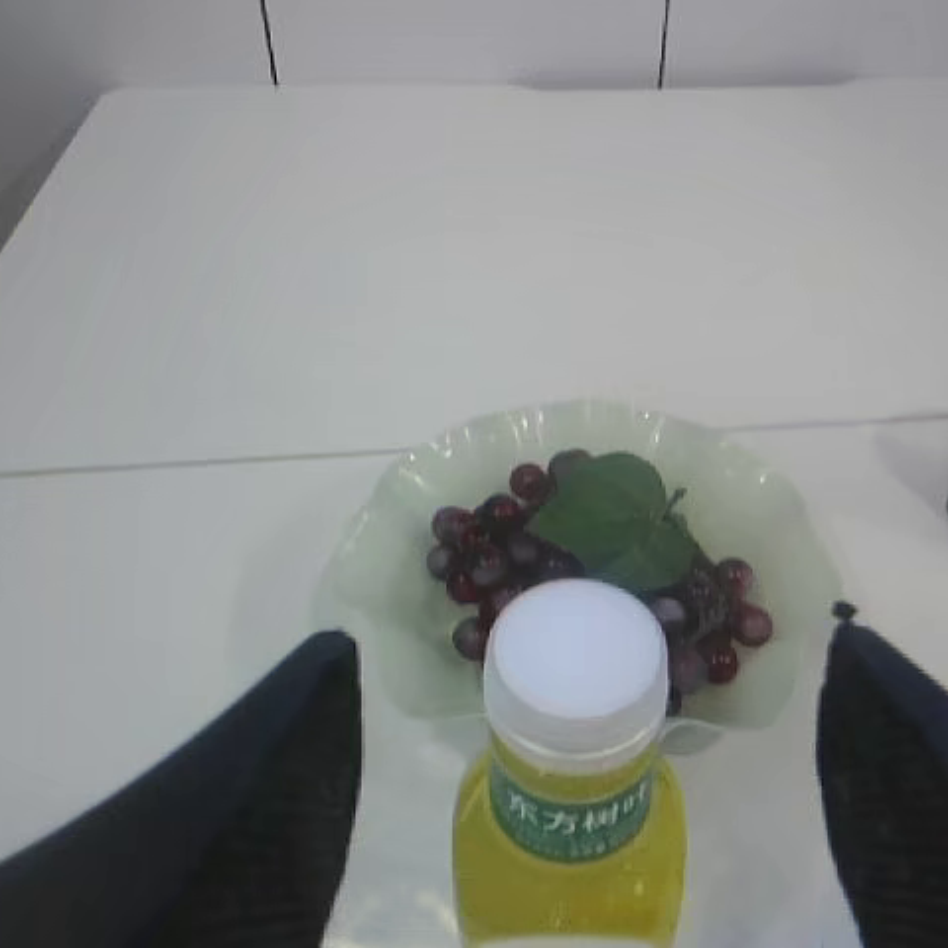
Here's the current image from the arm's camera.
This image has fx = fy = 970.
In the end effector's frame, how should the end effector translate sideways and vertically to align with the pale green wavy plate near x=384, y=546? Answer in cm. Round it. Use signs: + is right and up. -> -9, -14
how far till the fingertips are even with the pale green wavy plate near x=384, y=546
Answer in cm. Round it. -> 31
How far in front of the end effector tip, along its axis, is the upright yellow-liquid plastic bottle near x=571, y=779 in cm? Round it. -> 7
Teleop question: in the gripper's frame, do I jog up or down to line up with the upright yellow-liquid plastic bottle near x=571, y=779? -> down
